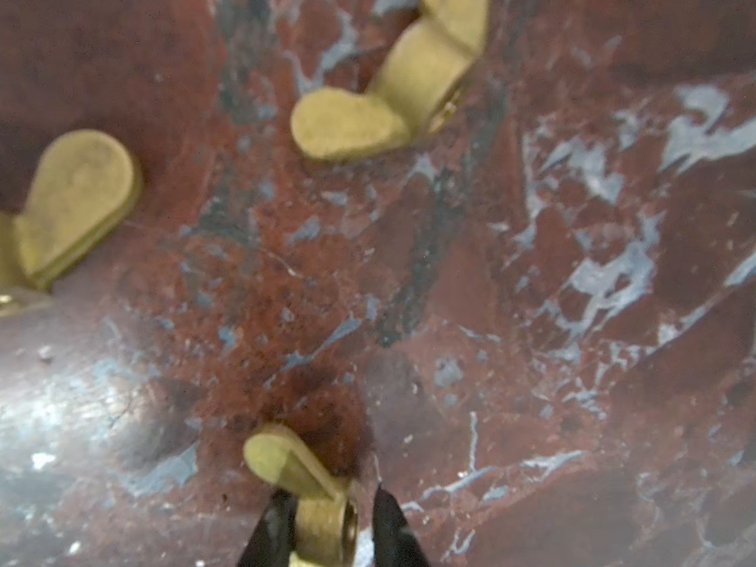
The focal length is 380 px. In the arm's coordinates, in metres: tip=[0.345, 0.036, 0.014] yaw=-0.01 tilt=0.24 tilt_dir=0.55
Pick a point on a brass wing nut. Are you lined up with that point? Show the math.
Brass wing nut: at (325, 531)
Going straight down, the gripper lands at: (323, 511)
Offset right in the image ≈ -0.002 m
Offset up in the image ≈ 0.006 m (as if seen from straight overhead; perspective puts the point's pixel below the landing spot)
Image right, in the arm's axes = (cos(yaw), sin(yaw)) = (cos(-0.01), sin(-0.01)) = (1.000, -0.010)
Image up, in the arm's axes = (-sin(yaw), cos(yaw)) = (0.010, 1.000)
Move = offset right × image right + offset up × image up = -0.002 × (1.000, -0.010) + 0.006 × (0.010, 1.000) = (-0.002, 0.006) m
Target = tip + move = (0.345, 0.036) + (-0.002, 0.006) = (0.343, 0.042) m
Distance to move = √((-0.002)² + 0.006²) = 0.006 m
Lined up (within 0.02 m)? 0.006 < 0.02, so yes
